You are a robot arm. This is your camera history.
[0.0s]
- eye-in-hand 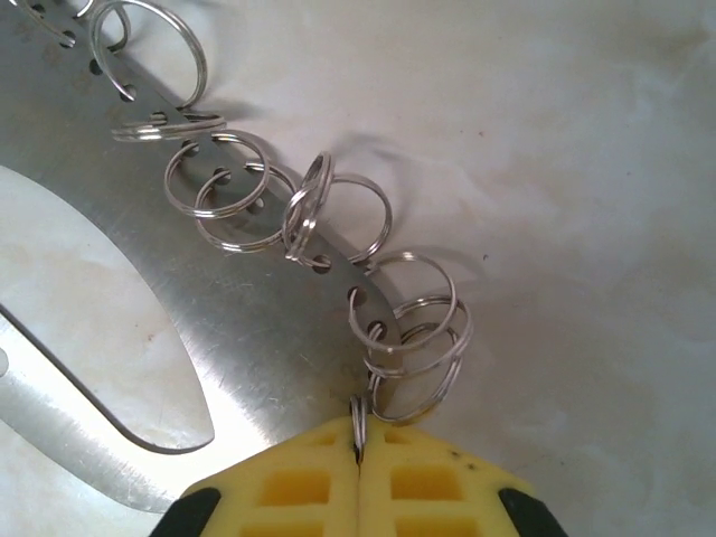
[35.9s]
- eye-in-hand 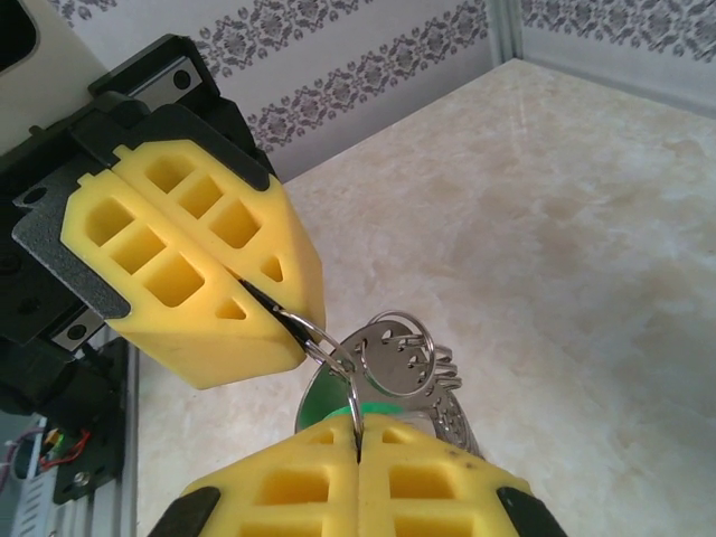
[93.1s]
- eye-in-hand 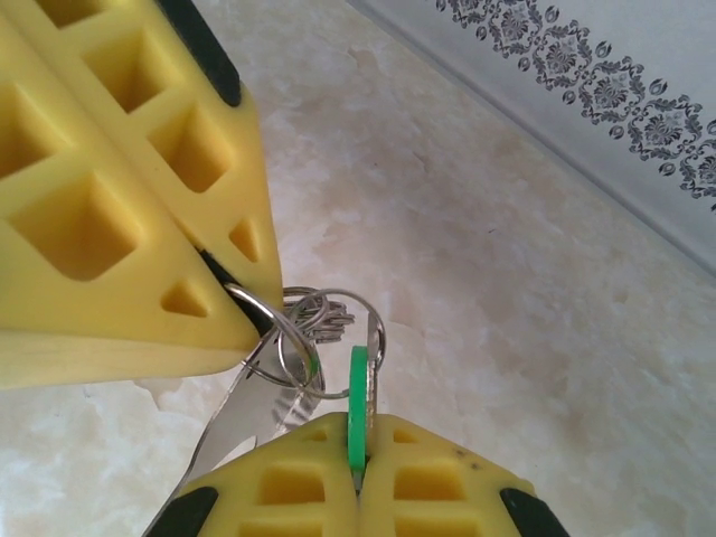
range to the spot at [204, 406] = 31.4 centimetres.
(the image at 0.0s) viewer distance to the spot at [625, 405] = 9.2 centimetres.
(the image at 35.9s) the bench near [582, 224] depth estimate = 43.9 centimetres.
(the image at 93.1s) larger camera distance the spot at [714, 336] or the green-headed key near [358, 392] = The spot at [714, 336].
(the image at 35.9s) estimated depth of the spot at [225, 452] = 40.0 centimetres.
